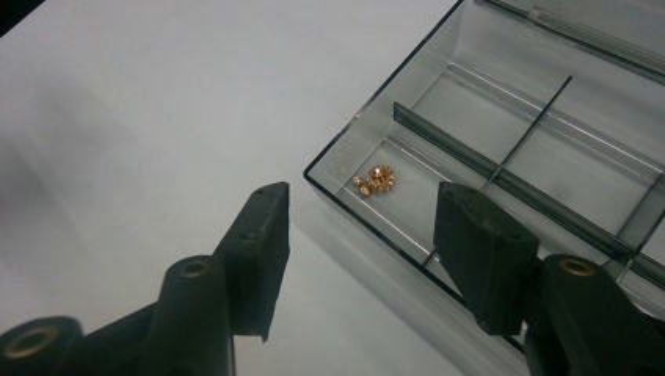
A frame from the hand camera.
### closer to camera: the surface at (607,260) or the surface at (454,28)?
The surface at (607,260)

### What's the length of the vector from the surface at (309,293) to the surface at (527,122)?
Approx. 14.5 cm

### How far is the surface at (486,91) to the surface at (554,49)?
Approx. 4.4 cm

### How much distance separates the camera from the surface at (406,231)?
Approx. 17.3 cm

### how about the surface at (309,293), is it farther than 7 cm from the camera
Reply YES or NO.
YES

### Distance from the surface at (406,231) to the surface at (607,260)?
Approx. 8.8 cm

